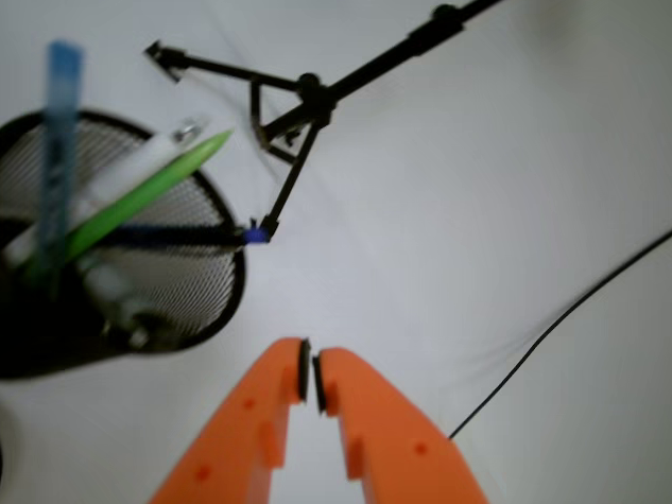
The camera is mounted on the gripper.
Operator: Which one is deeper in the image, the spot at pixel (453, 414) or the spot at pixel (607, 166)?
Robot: the spot at pixel (453, 414)
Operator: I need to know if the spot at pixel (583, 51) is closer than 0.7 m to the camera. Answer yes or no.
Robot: yes
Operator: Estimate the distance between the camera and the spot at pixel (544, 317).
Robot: around 0.538 m
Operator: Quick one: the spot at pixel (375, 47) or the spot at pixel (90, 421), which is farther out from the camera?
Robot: the spot at pixel (375, 47)
